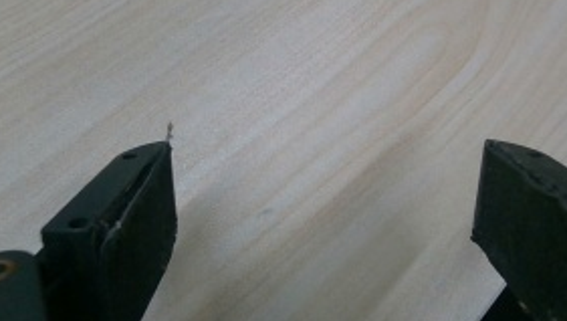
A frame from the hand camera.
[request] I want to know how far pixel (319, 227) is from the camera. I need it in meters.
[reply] 0.12 meters
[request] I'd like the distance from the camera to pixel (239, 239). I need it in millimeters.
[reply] 116 millimeters
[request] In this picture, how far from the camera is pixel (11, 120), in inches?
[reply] 5 inches
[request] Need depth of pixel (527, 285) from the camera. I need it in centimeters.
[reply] 8 centimeters
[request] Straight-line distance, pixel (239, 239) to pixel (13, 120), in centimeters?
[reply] 7 centimeters
